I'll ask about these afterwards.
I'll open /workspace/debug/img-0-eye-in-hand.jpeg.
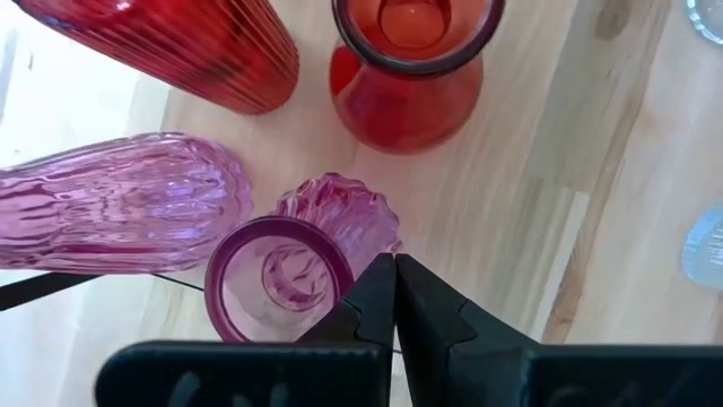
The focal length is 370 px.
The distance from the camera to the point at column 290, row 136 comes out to 0.197 m.
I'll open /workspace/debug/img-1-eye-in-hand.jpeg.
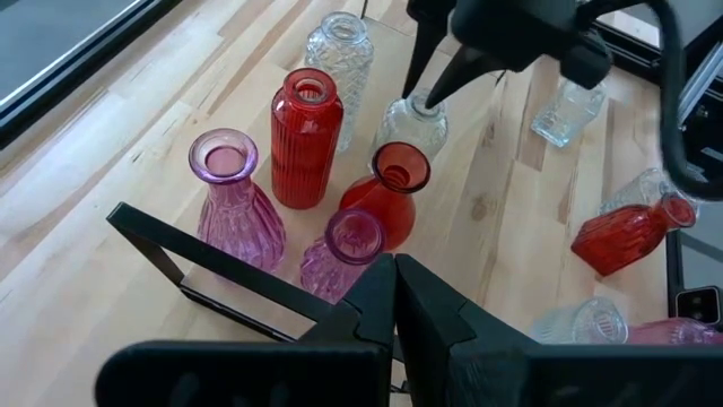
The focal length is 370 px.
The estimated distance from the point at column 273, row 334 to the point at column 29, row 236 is 0.242 m.
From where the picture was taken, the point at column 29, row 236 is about 0.326 m away.
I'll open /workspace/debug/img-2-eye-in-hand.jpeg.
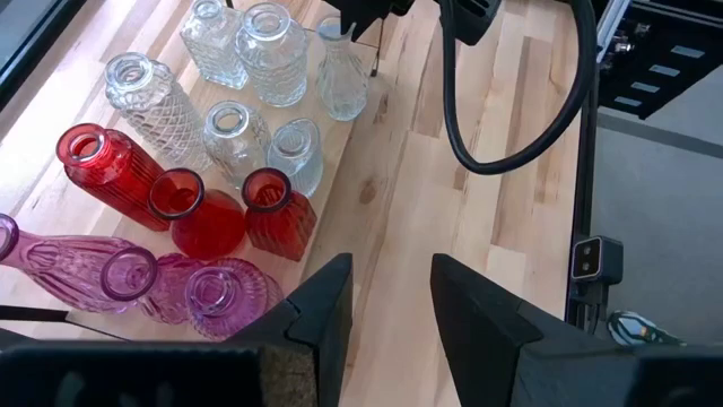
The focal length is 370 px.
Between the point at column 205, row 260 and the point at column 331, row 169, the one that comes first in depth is the point at column 205, row 260.
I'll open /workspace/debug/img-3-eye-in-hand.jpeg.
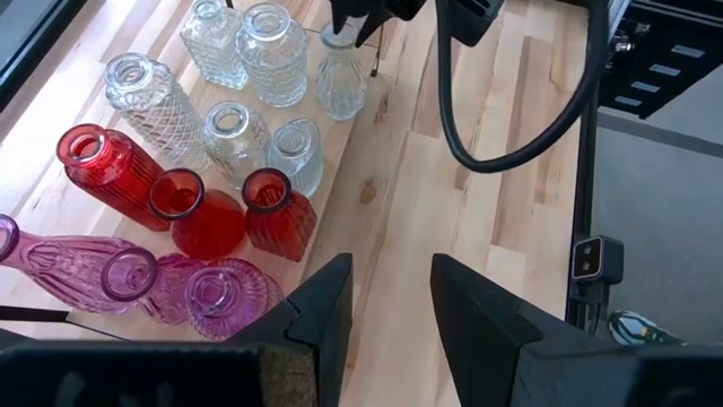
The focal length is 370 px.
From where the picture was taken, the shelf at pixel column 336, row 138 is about 0.419 m away.
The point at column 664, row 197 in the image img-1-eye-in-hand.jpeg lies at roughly 0.364 m from the camera.
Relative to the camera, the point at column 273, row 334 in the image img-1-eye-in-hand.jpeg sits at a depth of 0.298 m.
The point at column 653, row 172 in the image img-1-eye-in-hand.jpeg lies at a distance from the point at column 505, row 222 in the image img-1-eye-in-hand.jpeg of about 0.174 m.
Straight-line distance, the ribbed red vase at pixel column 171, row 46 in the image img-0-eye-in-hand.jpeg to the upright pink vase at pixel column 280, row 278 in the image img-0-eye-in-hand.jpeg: 0.079 m.
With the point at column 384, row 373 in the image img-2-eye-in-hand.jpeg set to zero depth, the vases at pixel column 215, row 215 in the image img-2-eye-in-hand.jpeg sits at -0.057 m.
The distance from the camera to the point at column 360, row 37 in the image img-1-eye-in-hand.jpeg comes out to 0.276 m.
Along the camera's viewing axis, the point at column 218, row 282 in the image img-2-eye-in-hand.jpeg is 0.240 m out.
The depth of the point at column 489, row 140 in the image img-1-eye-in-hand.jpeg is 0.495 m.
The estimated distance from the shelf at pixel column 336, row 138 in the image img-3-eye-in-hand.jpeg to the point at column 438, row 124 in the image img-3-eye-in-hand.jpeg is 0.150 m.
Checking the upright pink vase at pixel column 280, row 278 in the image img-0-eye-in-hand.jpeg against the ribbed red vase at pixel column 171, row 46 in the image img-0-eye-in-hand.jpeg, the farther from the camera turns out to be the upright pink vase.
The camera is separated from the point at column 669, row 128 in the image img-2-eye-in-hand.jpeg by 1.569 m.
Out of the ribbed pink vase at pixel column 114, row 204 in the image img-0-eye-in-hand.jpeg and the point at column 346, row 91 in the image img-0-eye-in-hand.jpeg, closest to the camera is the ribbed pink vase at pixel column 114, row 204 in the image img-0-eye-in-hand.jpeg.
